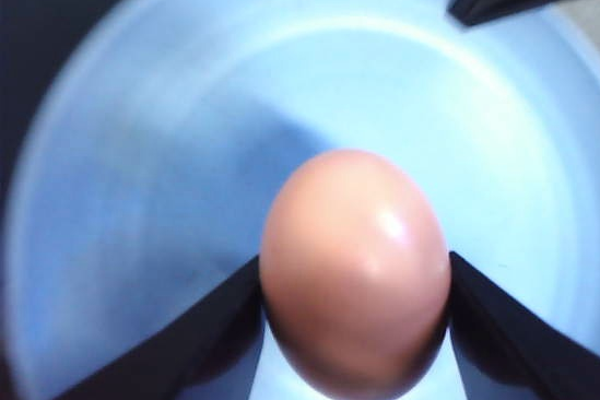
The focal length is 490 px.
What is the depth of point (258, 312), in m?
0.108
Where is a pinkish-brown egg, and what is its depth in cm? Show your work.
Pixel: (355, 259)
Endpoints: (261, 277), (449, 277)
Apparent size = 449 - 261 = 188 px
Real size: about 3.8 cm
Depth = focal length * real size / apparent size = 490 * 3.8 / 188 = 9.9 cm
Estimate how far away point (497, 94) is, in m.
0.207
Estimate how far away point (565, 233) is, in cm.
19.7
